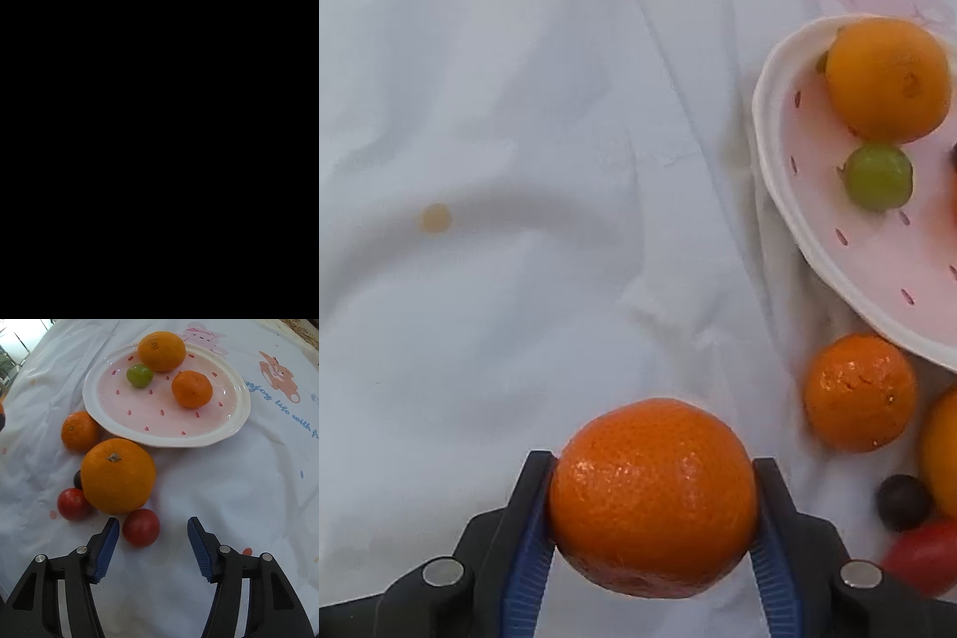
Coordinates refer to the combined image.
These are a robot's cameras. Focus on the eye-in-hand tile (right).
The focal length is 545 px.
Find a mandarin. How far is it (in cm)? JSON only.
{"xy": [651, 511], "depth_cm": 9.0}
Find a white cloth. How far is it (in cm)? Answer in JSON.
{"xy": [435, 121], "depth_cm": 18.7}
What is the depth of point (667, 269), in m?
0.194
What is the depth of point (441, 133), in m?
0.186
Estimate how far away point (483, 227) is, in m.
0.182
